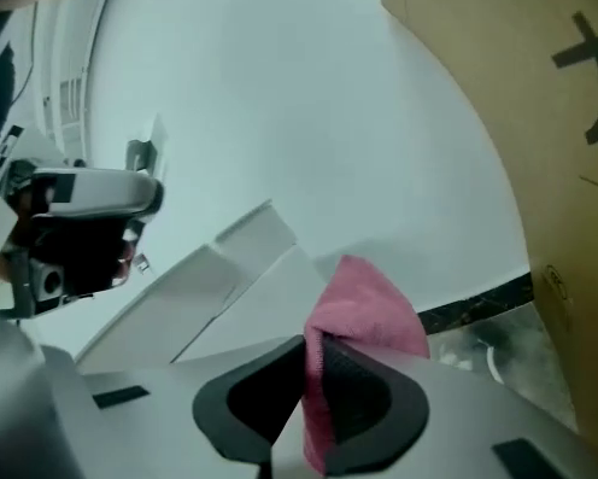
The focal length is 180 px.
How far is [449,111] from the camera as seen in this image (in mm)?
195

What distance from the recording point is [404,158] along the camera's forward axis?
0.26 metres

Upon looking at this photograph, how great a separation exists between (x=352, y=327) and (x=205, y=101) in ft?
1.89

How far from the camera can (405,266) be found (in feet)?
1.12

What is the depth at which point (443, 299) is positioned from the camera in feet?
1.06

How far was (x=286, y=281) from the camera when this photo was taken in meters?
0.23

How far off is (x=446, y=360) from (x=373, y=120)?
0.47 metres

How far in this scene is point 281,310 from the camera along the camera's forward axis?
204mm

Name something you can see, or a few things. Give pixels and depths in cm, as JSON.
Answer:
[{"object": "cloth", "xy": [365, 308], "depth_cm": 9.8}]

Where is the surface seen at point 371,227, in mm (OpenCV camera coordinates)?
(145, -25, 347)

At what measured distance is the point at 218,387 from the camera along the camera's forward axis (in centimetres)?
5.2

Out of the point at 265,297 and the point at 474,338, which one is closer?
the point at 265,297

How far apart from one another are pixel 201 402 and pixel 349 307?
84 millimetres

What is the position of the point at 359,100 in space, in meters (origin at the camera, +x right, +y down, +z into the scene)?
(0.097, -0.235, 0.258)

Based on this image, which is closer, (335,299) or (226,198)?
(335,299)

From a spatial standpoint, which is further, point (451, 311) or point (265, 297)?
point (451, 311)

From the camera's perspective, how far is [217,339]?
0.489 ft

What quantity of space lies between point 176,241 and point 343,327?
3.051 ft
